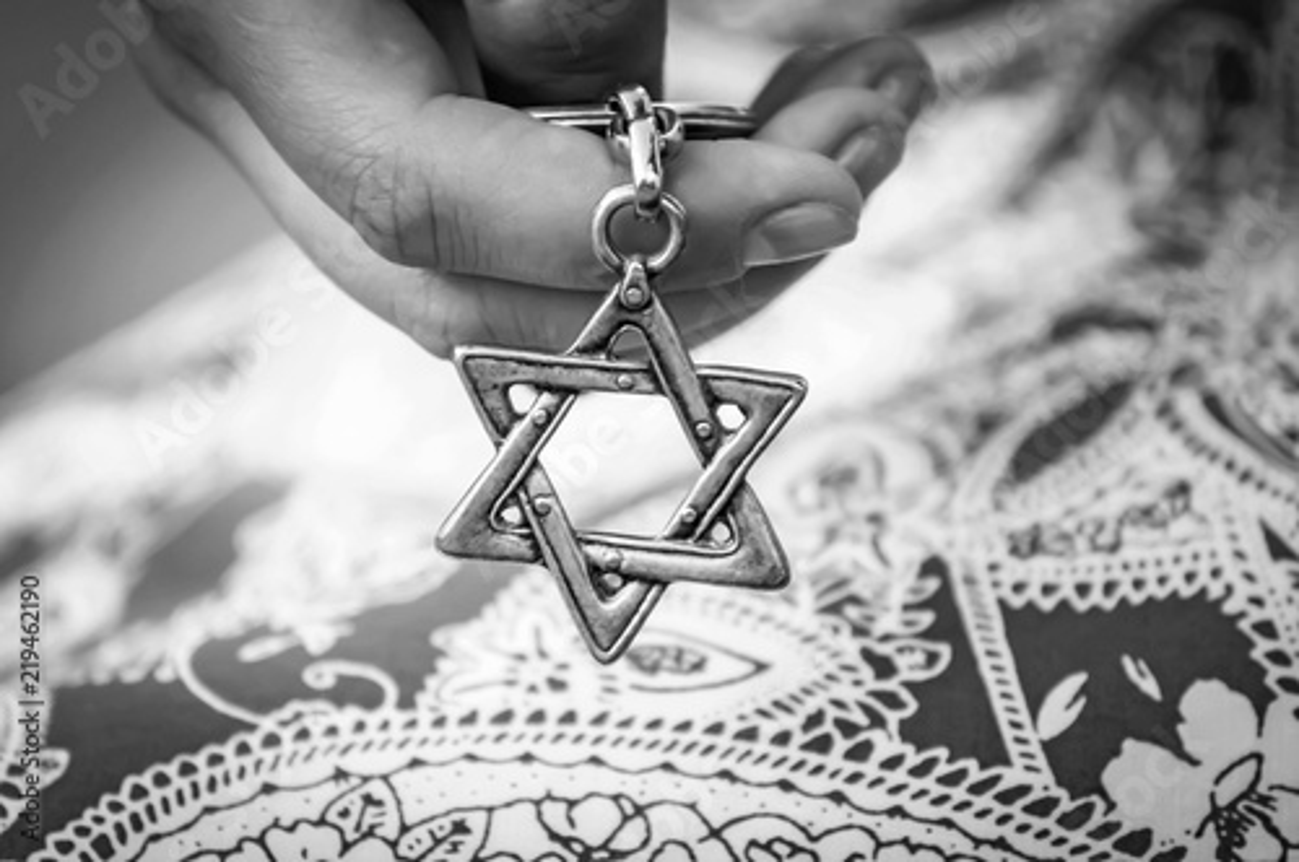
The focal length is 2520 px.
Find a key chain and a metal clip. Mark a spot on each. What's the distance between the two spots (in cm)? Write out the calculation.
Key chain: pixel (593, 367), depth ≈ 32.2 cm
Metal clip: pixel (643, 149), depth ≈ 31.6 cm
Gap in the image plane ≈ 2.8 cm
Depth gap = 32.2 - 31.6 = 0.6 cm
Distance = √(gap in the image plane² + depth gap²) = √(2.8² + 0.6²) = 2.9 cm
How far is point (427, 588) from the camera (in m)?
0.385
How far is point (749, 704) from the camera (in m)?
0.351
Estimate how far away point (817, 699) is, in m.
0.350
